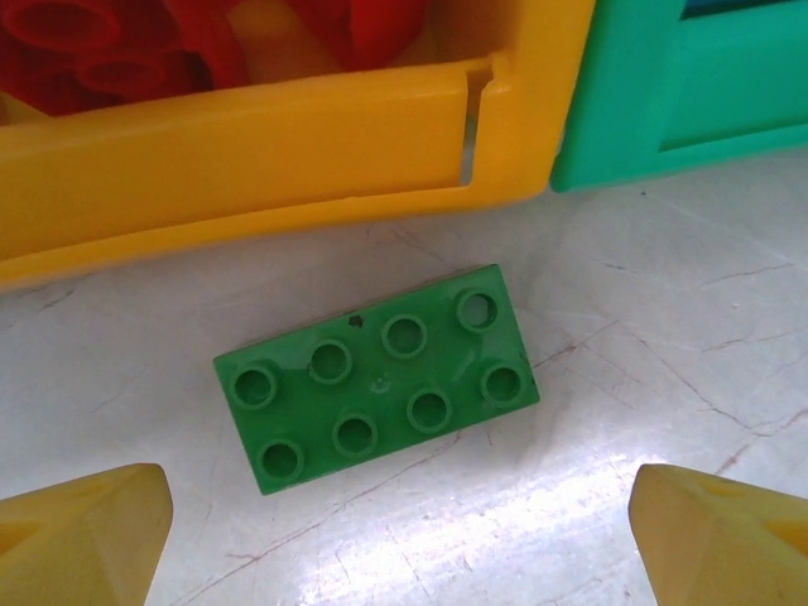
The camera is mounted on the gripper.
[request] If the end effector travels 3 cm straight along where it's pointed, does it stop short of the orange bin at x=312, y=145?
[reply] No.
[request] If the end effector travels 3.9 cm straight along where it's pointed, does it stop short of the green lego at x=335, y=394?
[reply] No.
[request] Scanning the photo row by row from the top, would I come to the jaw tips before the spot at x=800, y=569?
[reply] Yes.
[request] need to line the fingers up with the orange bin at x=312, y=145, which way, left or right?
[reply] left
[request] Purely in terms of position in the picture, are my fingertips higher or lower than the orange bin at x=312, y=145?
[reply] Lower.
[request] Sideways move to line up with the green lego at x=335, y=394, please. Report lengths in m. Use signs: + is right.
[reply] -0.013
